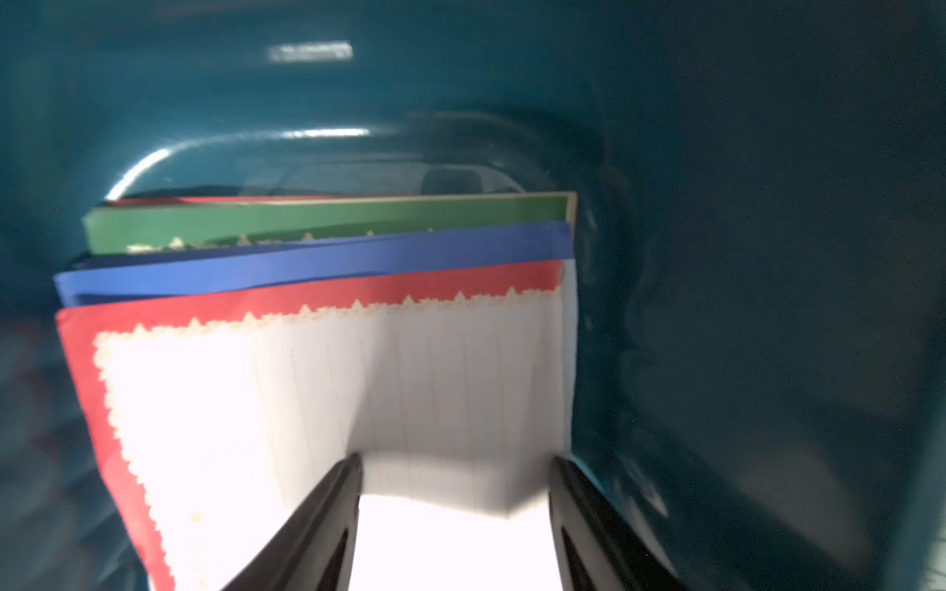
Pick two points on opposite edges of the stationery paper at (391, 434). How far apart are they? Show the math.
Actual span ≈ 12.8 cm
Endpoints: (98, 461), (567, 419)
Span in pixels = √((567 − 98)² + (461 − 419)²) = 471 px
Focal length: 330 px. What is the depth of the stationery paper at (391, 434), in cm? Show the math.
Depth = focal length × actual span / span in pixels = 330 × 12.8 / 471 = 9.0 cm
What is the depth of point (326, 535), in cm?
6.8
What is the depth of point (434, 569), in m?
0.10
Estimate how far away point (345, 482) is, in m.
0.08
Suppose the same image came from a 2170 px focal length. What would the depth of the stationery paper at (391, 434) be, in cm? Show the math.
Depth = focal length × actual span / span in pixels = 2170 × 12.8 / 471 = 59.0 cm
